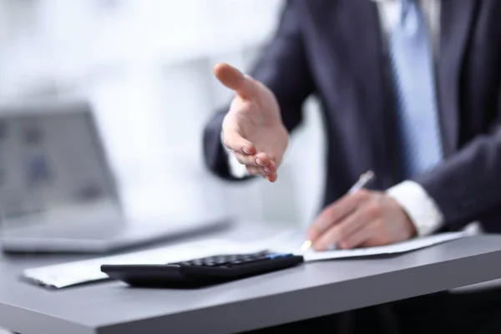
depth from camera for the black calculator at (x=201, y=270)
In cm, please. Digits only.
86.5
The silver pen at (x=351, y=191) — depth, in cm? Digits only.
110.7
